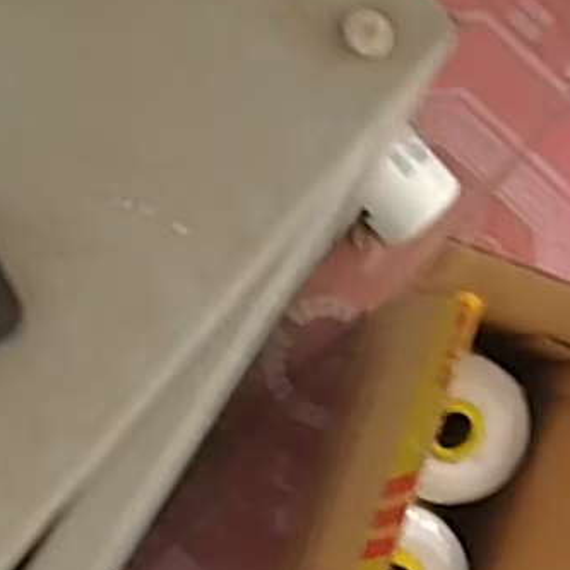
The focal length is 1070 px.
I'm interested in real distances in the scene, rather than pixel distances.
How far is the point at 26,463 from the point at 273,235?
0.099 meters

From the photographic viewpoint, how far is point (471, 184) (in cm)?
70.7

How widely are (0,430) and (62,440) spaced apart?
0.058ft

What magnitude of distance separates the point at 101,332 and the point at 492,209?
0.437 m

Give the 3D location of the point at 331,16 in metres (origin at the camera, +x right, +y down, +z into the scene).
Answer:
(0.014, -0.078, 0.324)

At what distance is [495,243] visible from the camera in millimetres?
702

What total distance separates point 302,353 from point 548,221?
18.3 cm

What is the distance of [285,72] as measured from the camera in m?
0.323

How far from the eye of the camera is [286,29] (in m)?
0.325

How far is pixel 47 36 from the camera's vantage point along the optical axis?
0.339 metres

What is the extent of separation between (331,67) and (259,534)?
43.5cm

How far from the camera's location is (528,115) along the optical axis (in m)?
0.714

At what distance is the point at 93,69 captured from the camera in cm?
33.6

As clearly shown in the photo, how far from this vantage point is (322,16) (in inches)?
12.77

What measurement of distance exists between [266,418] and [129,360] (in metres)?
0.391

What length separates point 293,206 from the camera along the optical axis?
1.058ft

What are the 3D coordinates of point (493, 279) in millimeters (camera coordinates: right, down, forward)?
(89, -2, 461)

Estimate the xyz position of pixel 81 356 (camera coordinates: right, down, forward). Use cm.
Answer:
(-6.0, 2.1, 31.5)
